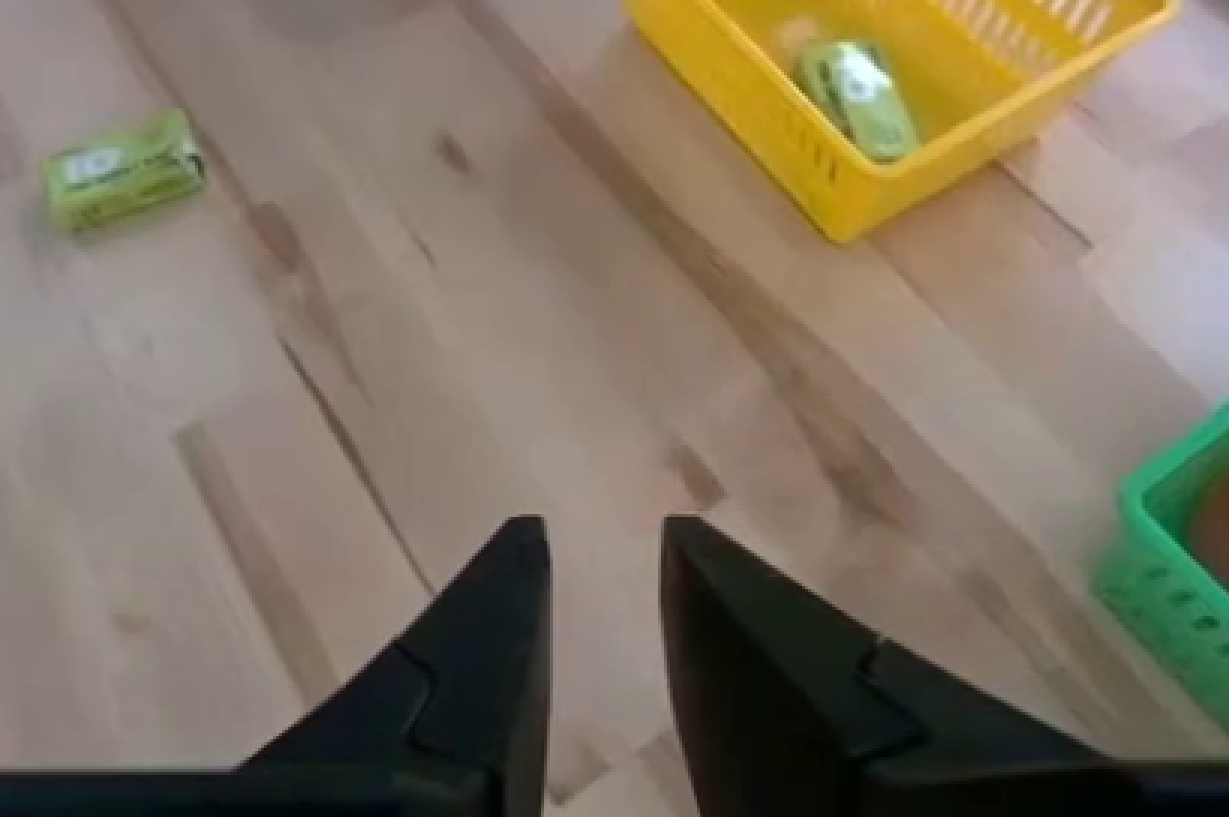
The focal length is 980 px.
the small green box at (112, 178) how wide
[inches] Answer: 1.1 in
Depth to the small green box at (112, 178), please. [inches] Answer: 13.1 in
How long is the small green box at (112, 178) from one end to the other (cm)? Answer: 5.4 cm
